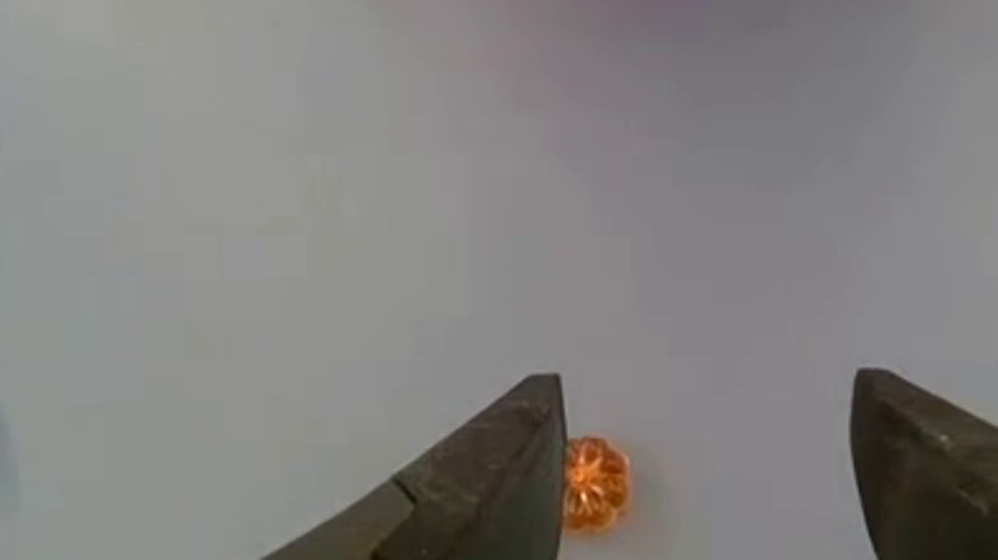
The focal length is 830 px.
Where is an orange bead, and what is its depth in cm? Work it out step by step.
Pixel: (593, 462)
Edges: (596, 437), (596, 530)
Size in the image = 530 - 437 = 93 px
Actual size ≈ 2.2 cm
Depth = focal length * actual size / size in the image = 830 * 2.2 / 93 = 19.6 cm
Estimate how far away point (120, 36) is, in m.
0.29
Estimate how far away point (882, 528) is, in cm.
9.5
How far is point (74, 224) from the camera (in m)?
0.25
